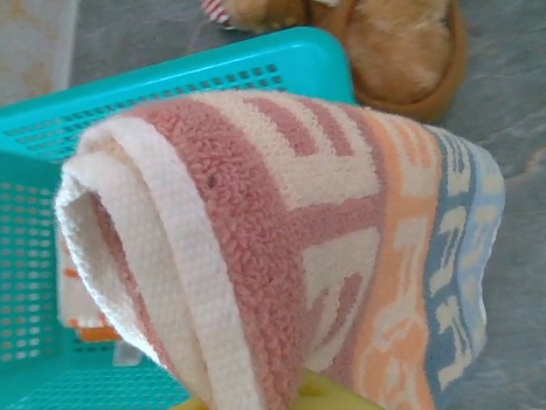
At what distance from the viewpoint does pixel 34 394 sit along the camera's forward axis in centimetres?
37.6

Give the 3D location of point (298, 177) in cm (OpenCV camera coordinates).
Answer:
(0.4, -0.5, 7.8)

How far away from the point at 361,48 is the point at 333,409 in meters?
0.29

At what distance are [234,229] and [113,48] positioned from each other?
0.49 m

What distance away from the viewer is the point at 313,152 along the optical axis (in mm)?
83

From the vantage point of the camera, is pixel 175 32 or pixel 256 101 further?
pixel 175 32

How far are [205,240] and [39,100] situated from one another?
369mm

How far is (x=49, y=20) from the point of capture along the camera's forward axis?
572 mm

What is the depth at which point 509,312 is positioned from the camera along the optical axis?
0.35 metres

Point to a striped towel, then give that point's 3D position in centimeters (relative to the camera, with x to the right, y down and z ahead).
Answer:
(330,238), at (1.1, 0.6, 8.5)

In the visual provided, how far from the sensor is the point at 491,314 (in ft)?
1.15

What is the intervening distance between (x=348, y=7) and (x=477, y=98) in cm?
13.6

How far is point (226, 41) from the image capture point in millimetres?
452

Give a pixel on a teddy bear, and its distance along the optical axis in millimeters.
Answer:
[388, 15], 306 millimeters

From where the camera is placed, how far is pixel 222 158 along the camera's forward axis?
6.8 cm

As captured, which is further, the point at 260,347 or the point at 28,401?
the point at 28,401

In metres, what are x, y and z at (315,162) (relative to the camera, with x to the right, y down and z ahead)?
(0.007, -0.008, 0.083)

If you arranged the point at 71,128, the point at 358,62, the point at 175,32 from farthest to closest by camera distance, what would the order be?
1. the point at 175,32
2. the point at 71,128
3. the point at 358,62

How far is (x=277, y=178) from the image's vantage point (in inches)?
2.93
